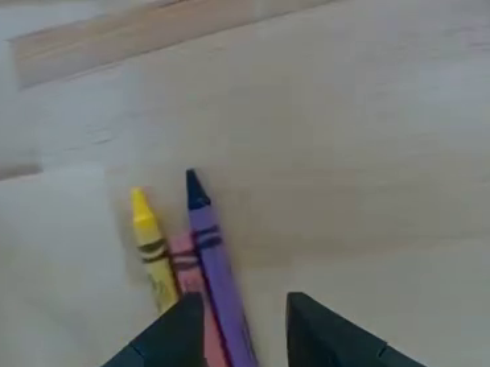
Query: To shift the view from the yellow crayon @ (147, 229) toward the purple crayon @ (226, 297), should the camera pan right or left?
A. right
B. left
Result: A.
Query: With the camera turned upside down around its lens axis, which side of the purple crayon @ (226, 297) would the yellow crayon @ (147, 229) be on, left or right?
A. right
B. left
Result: A.
